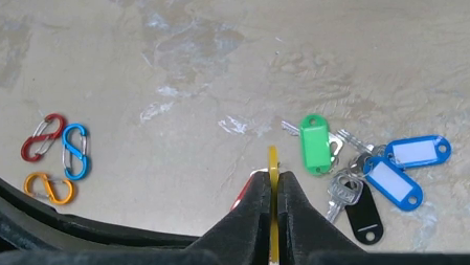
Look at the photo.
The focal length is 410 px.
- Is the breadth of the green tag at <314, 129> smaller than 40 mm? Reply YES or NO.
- YES
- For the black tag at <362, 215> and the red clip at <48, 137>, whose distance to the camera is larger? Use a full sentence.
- As for the black tag at <362, 215> and the red clip at <48, 137>, the farther away is the red clip.
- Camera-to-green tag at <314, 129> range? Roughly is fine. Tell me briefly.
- The depth of the green tag at <314, 129> is 324 mm.
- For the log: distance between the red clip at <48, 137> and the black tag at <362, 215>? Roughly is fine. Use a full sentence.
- The actual distance between the red clip at <48, 137> and the black tag at <362, 215> is close to 286 mm.
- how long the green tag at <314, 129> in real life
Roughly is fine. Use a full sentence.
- From one end to the other, the green tag at <314, 129> is roughly 49 mm.
